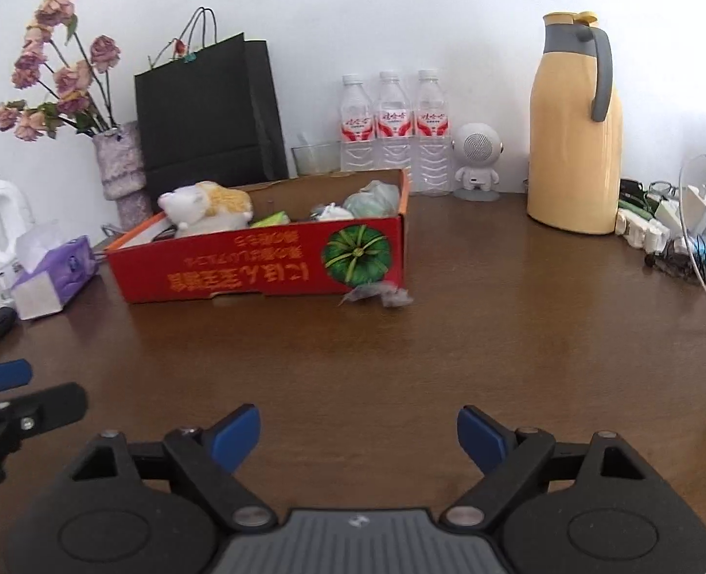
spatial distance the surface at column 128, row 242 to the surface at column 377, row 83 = 448 millimeters
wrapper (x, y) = column 395, row 298
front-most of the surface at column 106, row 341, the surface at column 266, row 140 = the surface at column 106, row 341
